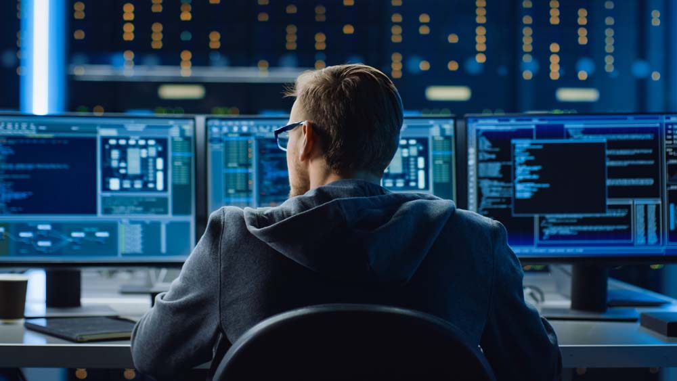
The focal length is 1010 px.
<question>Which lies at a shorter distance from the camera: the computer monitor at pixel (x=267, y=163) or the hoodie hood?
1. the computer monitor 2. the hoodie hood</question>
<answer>2</answer>
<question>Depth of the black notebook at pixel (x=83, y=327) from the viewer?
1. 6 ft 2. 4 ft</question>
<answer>1</answer>
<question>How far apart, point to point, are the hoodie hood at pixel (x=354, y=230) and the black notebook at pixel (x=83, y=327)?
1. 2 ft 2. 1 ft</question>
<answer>1</answer>
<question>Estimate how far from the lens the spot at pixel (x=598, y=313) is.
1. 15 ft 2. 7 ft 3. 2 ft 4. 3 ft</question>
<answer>2</answer>
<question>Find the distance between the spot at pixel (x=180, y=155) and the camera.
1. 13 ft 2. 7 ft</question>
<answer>2</answer>
